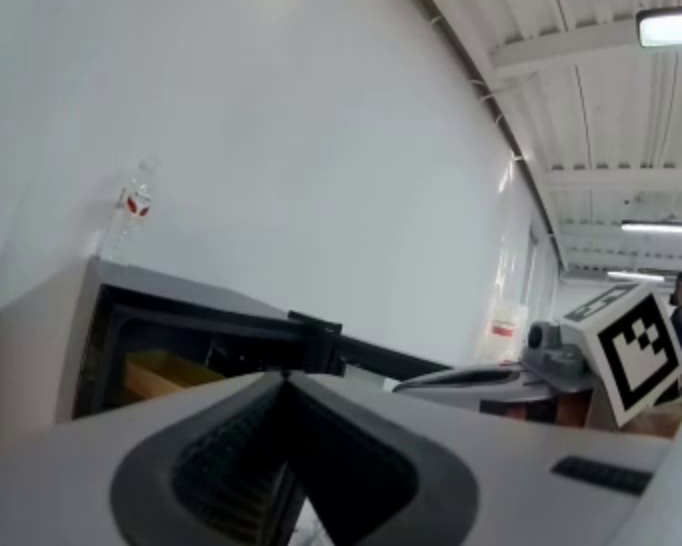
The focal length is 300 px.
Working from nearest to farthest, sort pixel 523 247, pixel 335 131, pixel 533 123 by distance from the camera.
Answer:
1. pixel 335 131
2. pixel 533 123
3. pixel 523 247

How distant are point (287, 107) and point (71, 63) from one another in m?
0.601

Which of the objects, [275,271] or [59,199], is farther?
[275,271]

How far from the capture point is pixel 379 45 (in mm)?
1097

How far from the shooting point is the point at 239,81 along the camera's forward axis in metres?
0.689

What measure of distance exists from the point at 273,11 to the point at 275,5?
27mm

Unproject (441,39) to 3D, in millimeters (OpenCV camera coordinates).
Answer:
(675, -1379, 1518)

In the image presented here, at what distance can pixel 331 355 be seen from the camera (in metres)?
0.503

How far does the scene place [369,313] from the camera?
1.255 meters

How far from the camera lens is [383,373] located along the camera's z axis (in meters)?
0.478

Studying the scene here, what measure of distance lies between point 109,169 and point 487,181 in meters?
2.339

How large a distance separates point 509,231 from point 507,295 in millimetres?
633

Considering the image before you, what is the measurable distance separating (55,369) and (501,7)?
2565 millimetres

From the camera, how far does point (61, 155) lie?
42.3 cm

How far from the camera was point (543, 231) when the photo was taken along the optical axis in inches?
170.06

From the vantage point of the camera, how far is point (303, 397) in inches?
4.08

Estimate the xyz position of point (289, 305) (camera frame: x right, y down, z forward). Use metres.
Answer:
(-0.160, 0.103, 0.943)

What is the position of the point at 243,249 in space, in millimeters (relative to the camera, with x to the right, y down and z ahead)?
(-266, -63, 792)

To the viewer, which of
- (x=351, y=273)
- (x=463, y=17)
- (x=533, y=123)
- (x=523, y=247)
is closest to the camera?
(x=351, y=273)

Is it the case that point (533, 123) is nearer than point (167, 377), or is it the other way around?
point (167, 377)

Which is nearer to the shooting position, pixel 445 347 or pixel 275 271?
pixel 275 271

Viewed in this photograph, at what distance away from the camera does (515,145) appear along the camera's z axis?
8.678ft

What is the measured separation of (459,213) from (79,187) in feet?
6.055
